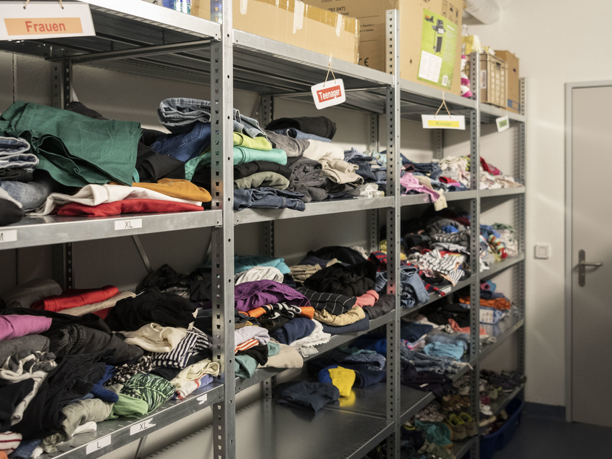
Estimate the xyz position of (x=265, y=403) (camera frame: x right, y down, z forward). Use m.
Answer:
(-0.19, 0.80, 2.90)

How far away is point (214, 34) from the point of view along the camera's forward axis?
1.52 m

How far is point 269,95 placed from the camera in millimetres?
2821

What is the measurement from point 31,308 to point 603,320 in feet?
13.5

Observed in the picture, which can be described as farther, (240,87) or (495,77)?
(495,77)

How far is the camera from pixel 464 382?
3.94 meters

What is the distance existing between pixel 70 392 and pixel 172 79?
1.38 metres

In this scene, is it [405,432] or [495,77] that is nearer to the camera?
[405,432]

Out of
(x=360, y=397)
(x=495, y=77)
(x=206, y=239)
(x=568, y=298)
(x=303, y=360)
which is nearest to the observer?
(x=303, y=360)

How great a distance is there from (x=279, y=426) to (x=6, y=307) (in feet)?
4.68

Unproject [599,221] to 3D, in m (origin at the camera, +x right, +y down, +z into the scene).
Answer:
(2.08, -0.06, 4.48)

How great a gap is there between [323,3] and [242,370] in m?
1.78

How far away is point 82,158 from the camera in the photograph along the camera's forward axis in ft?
4.47

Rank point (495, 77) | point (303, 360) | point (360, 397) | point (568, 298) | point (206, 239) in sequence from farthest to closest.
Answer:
1. point (568, 298)
2. point (495, 77)
3. point (360, 397)
4. point (206, 239)
5. point (303, 360)

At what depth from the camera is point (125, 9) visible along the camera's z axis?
127cm

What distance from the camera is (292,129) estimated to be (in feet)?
7.50

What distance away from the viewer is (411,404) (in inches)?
113

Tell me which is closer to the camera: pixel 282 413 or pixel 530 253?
pixel 282 413

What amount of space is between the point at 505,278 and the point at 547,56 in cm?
166

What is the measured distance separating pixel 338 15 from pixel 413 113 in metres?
1.77

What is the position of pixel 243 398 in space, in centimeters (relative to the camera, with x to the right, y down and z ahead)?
(-28, 77, 287)

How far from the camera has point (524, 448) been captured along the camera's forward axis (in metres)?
4.15

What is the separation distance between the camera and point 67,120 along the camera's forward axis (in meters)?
1.45
